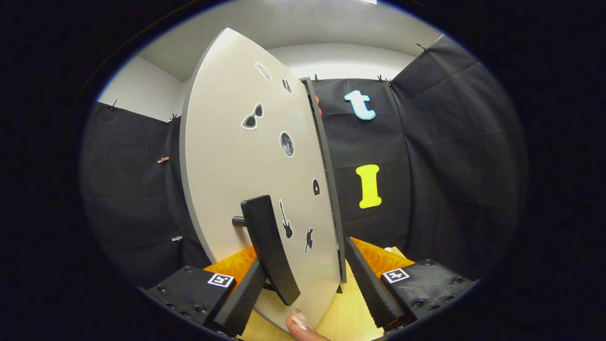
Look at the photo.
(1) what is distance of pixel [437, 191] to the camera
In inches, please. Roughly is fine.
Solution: 27 inches.
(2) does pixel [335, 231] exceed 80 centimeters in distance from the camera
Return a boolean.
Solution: False
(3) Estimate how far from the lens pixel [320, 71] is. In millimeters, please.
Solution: 947 millimeters.
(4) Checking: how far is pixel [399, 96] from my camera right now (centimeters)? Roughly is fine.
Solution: 84 centimeters.
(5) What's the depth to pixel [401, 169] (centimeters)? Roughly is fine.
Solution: 92 centimeters.
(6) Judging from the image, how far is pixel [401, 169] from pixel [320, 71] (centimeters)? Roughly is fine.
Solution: 104 centimeters.
